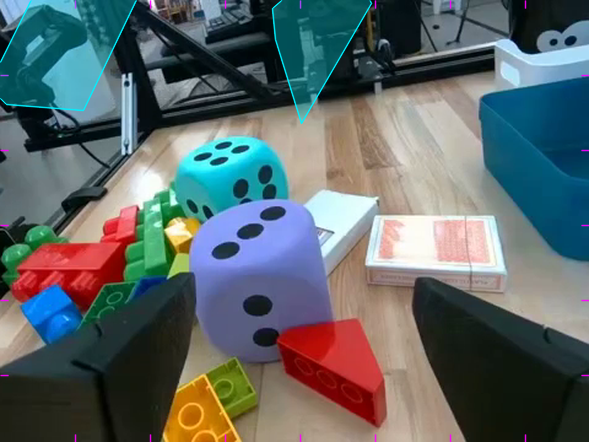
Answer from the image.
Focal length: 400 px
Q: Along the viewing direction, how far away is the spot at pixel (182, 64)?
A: 1013 mm
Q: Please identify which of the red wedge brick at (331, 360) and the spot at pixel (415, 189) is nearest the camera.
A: The red wedge brick at (331, 360)
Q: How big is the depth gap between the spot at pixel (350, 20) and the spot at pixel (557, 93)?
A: 234 mm
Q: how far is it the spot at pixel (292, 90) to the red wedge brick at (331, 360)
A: 576 mm
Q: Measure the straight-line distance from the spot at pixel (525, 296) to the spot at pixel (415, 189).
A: 160 mm
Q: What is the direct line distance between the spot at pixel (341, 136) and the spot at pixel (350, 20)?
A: 214 mm
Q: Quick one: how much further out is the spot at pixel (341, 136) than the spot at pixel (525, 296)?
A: 279 mm
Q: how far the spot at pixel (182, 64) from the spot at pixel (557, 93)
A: 869 mm
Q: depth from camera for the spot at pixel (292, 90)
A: 704 mm
